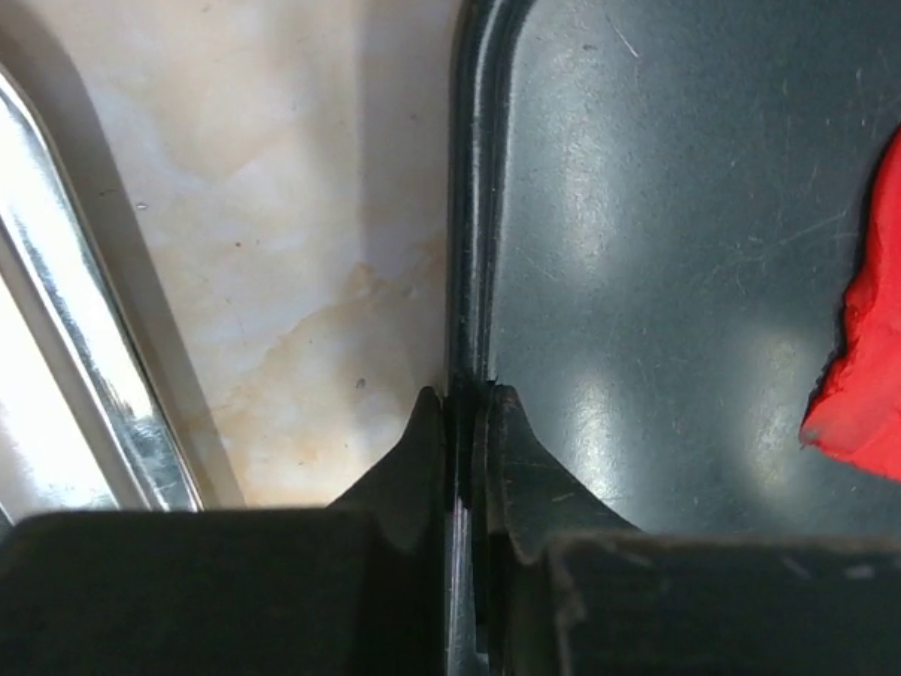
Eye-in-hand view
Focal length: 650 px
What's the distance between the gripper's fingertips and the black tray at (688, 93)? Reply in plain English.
Straight-line range from the fingertips to the black tray at (688, 93): 8.2 cm.

